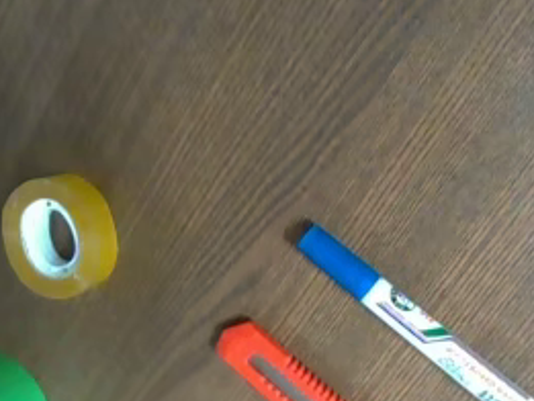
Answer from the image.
The estimated width of the yellow tape roll at x=62, y=273 is 5.2 cm.
The z-distance from the camera to the yellow tape roll at x=62, y=273 is 31.9 cm.
The 3D distance between the yellow tape roll at x=62, y=273 and the blue marker at x=498, y=393 comes to 21.1 cm.
